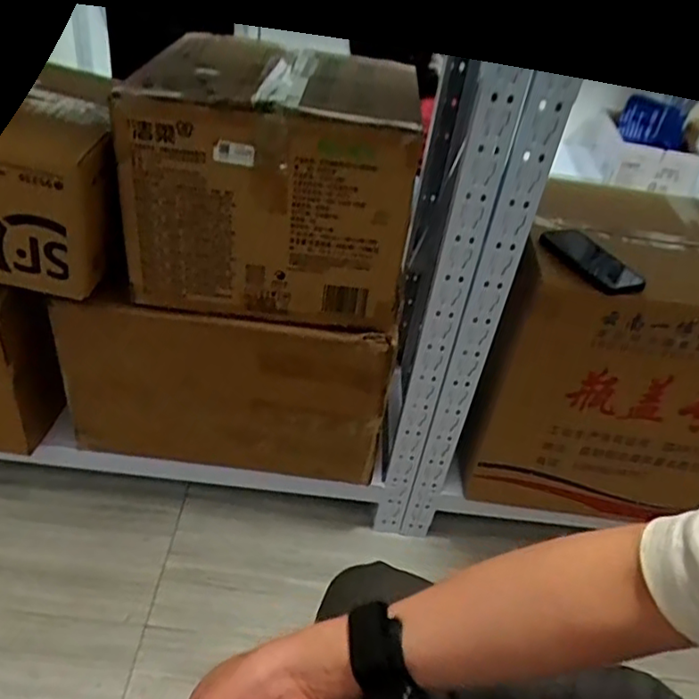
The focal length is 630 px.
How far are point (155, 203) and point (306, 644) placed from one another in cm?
60.2

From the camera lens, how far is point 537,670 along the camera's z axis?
391 millimetres

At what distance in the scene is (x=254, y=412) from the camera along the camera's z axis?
103.2 centimetres

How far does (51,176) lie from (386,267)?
440 millimetres

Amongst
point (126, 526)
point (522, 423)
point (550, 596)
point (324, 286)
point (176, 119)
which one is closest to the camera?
point (550, 596)

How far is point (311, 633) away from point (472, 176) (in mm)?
561

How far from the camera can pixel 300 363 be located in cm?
94.7

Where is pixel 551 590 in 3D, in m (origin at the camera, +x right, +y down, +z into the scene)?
(0.121, 0.144, 0.377)

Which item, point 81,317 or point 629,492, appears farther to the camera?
point 629,492

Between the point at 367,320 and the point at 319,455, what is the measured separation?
290 millimetres

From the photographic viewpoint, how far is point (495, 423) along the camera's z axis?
1010 mm

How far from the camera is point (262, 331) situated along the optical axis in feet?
3.04

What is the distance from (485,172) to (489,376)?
325 millimetres

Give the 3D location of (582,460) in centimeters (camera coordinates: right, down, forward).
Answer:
(37.8, 18.0, 102.4)

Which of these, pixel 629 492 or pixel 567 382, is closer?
pixel 567 382

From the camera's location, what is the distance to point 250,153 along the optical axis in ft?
2.53

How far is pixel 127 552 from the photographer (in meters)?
1.11

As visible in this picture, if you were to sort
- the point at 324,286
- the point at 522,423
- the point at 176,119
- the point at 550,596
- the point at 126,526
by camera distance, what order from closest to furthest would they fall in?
the point at 550,596
the point at 176,119
the point at 324,286
the point at 522,423
the point at 126,526

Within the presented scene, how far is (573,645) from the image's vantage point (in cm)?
37.8

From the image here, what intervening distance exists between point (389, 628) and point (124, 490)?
0.91 meters

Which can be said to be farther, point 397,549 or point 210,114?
point 397,549

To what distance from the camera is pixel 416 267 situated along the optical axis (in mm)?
1302

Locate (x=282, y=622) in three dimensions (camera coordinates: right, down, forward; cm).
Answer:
(-11.2, 45.4, 104.9)
